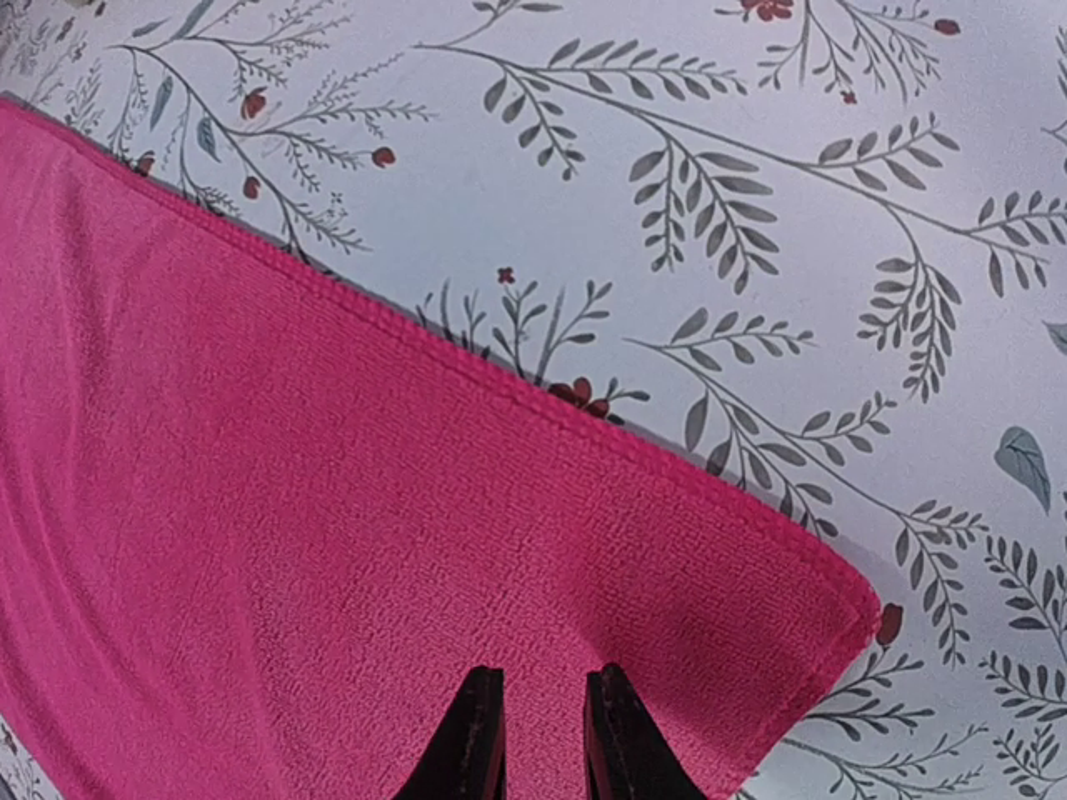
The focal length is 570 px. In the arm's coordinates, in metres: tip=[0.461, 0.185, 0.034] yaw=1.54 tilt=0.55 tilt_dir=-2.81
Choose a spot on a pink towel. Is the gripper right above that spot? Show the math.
Pink towel: pixel (287, 512)
Going straight down, the gripper lands at: (565, 645)
Offset right in the picture: about -0.070 m
Offset up in the picture: about 0.028 m
Picture right, in the arm's axes = (cos(yaw), sin(yaw)) = (cos(1.54), sin(1.54)) = (0.031, 1.000)
Picture up, in the arm's axes = (-sin(yaw), cos(yaw)) = (-1.000, 0.031)
Move = offset right * picture right + offset up * picture up = -0.070 * (0.031, 1.000) + 0.028 * (-1.000, 0.031) = (-0.030, -0.069) m
Goal = tip + move = (0.461, 0.185) + (-0.030, -0.069) = (0.431, 0.116) m
Length of the move = sqrt((-0.030)^2 + (-0.069)^2) = 0.075 m
Lined up (within 0.02 m)? 0.075 >= 0.02, so no
